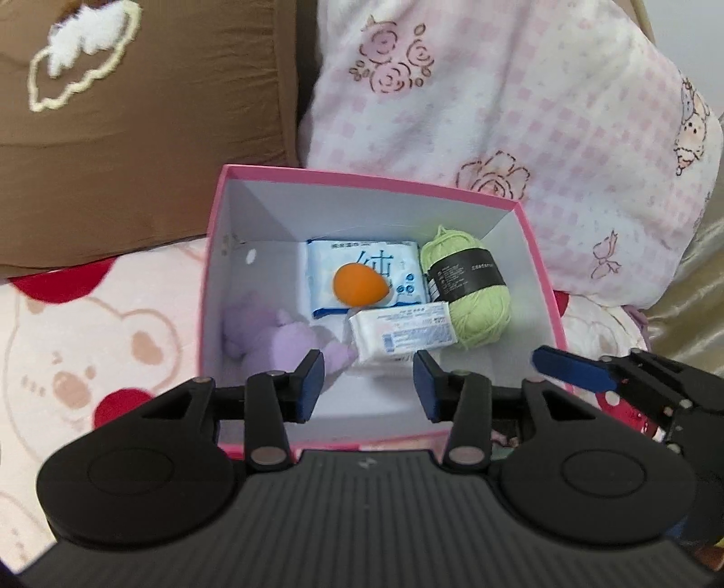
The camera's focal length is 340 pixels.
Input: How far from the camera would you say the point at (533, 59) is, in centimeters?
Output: 23.5 cm
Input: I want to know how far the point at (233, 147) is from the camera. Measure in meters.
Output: 0.258 m
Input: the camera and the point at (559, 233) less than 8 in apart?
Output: no
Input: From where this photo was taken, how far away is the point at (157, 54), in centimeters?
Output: 18.1 cm
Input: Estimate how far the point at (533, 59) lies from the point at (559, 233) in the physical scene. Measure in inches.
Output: 8.3 in
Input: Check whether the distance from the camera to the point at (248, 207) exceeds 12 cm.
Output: yes
